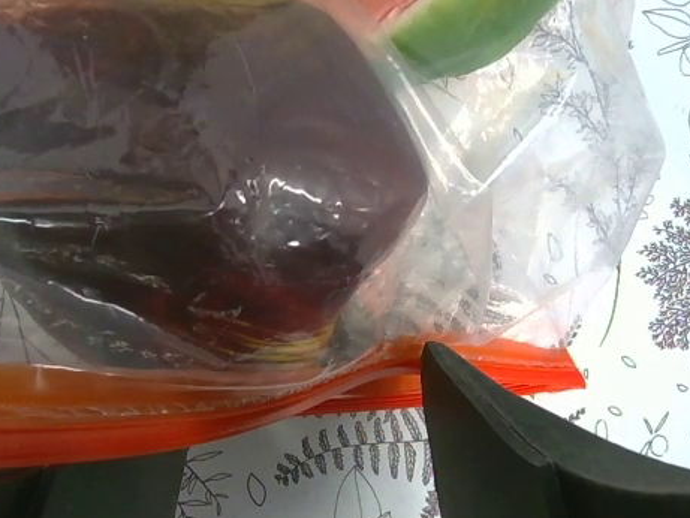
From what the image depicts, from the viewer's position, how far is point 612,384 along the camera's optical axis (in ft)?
0.593

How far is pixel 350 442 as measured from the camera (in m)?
0.162

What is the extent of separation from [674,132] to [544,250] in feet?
0.181

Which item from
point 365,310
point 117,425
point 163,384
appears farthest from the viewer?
point 365,310

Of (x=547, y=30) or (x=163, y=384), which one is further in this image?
(x=547, y=30)

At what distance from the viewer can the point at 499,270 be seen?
0.169m

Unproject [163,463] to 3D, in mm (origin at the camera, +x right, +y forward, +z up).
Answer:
(-36, 114, -41)

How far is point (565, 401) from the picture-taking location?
0.177 metres

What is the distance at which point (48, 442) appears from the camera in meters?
0.080

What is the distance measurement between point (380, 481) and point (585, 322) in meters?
0.077

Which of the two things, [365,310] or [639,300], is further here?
[639,300]

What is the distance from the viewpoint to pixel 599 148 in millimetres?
177

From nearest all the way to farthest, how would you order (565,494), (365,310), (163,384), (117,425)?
(565,494)
(117,425)
(163,384)
(365,310)

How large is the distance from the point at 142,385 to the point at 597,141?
14.3 cm

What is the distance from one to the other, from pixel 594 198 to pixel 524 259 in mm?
29

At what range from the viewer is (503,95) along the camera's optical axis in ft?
0.553

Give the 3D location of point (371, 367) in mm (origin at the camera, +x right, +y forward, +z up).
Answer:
(7, 149, -28)

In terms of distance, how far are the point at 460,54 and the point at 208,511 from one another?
141 mm

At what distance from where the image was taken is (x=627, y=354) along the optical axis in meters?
0.182

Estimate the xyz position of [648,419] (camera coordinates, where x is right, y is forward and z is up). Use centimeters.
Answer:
(9.4, 18.4, -5.0)

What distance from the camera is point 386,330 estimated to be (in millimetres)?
155

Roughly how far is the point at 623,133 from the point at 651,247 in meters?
0.035
